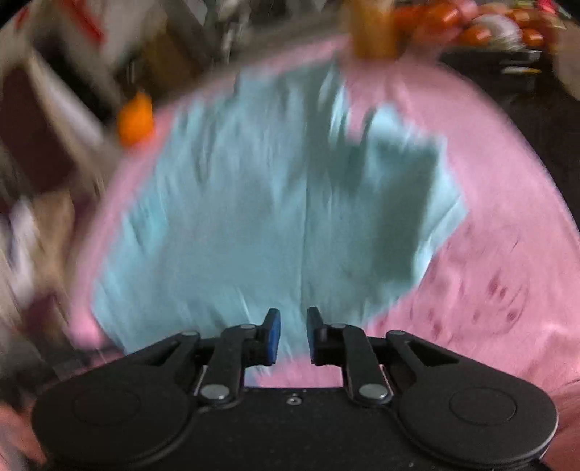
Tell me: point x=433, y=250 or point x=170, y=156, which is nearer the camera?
point x=433, y=250
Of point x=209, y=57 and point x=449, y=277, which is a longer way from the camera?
point x=209, y=57
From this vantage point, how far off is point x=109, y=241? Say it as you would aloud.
thirty-seven centimetres
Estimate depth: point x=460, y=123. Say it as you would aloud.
twenty-three centimetres
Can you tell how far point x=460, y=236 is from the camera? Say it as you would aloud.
eighteen centimetres
